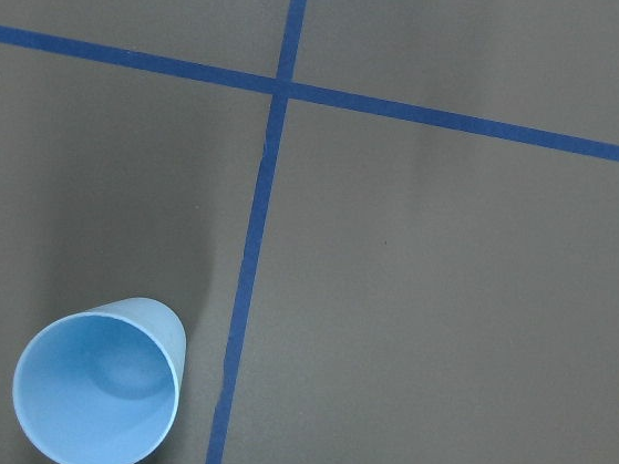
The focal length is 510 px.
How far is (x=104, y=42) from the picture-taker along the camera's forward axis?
1.015 feet

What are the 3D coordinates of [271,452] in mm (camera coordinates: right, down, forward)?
(-25, 145, 341)

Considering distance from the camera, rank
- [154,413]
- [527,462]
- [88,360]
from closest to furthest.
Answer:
[154,413]
[88,360]
[527,462]

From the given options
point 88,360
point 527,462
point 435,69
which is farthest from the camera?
point 527,462

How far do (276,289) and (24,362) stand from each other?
0.485ft

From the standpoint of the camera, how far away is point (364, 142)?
0.33 meters

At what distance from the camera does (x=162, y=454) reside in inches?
13.16

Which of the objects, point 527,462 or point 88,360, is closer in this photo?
point 88,360

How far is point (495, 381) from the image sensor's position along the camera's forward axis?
351mm

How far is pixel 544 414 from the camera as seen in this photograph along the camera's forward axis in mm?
355

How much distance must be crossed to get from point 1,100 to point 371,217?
0.24 metres

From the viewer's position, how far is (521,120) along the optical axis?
1.106 feet

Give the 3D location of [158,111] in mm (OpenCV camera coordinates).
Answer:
(-94, -76, 316)

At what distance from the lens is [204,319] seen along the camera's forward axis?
12.97 inches

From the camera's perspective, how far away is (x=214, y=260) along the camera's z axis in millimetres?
327

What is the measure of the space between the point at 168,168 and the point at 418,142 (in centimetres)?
16.1

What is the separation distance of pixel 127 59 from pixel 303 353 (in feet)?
0.71

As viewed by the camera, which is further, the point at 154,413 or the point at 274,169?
the point at 274,169

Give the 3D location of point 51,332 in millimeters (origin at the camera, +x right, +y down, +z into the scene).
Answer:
(-125, 49, 246)

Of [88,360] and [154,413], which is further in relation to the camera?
[88,360]

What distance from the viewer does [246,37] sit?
12.46 inches

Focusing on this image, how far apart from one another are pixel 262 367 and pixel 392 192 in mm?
142

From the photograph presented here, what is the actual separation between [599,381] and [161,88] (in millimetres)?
352
